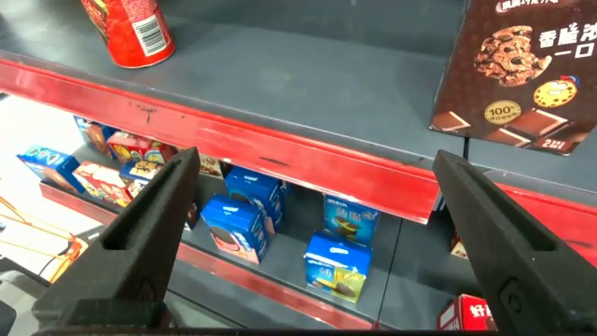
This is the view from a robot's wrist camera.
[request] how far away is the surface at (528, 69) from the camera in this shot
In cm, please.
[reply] 17.0
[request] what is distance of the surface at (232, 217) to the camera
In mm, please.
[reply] 564
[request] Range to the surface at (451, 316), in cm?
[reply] 46.3
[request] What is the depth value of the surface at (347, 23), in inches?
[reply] 13.7
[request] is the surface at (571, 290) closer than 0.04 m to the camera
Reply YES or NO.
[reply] NO
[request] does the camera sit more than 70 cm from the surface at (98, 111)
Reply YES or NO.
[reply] NO
